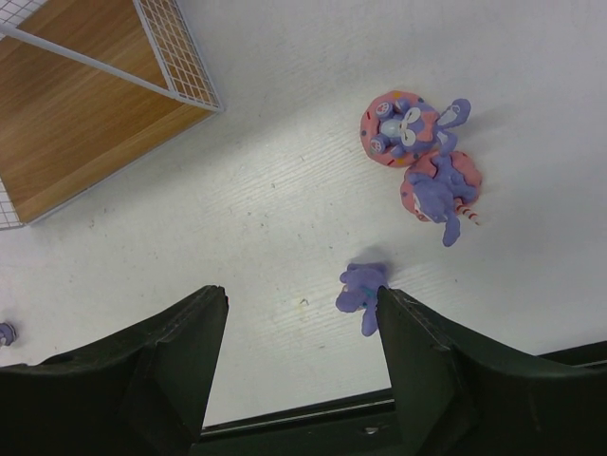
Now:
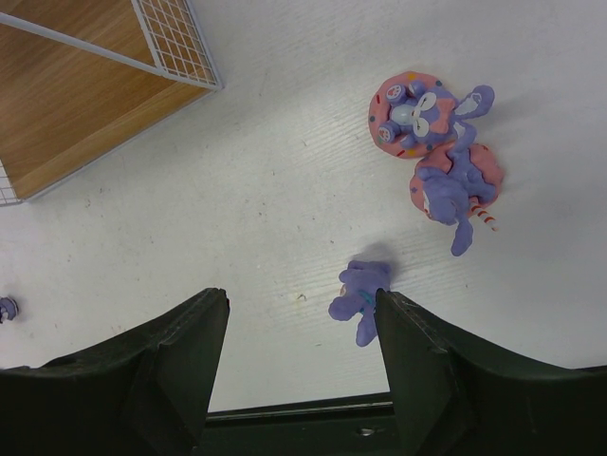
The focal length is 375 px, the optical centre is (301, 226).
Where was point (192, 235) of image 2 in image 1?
[196, 248]
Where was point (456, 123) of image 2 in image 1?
[439, 132]
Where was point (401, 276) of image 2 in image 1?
[397, 276]
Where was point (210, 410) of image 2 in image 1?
[215, 423]
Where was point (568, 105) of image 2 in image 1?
[532, 116]
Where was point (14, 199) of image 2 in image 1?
[17, 222]
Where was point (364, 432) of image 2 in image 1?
[368, 431]
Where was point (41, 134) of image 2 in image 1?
[46, 158]
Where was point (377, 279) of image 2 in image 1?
[376, 276]
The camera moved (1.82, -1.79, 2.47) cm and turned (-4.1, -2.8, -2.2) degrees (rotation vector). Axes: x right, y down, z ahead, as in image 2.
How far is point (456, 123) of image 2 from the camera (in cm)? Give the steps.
In image 1: (439, 132)
Lens distortion: small
Without the rotation = (439, 132) rotated by (4.1, 2.8, 2.2) degrees = (468, 107)
Parallax in y = 107 - 123 = -16 px
Pixels from centre = 107 - 226 = -119 px
Depth = (focal length * move down - pixels from centre * move ahead) / parallax = (375 * (-1.79) - (-119) * 2.47) / (-16) = (-671.25 - (-293.93)) / (-16) = -377.32 / (-16) = 23.6 cm
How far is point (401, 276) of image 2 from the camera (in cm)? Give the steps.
In image 1: (397, 276)
Lens distortion: small
Without the rotation = (397, 276) rotated by (4.1, 2.8, 2.2) degrees = (415, 253)
Parallax in y = 253 - 276 = -23 px
Pixels from centre = 253 - 226 = 27 px
Depth = (focal length * move down - pixels from centre * move ahead) / parallax = (375 * (-1.79) - 27 * 2.47) / (-23) = (-671.25 - 66.69) / (-23) = -737.94 / (-23) = 32.1 cm
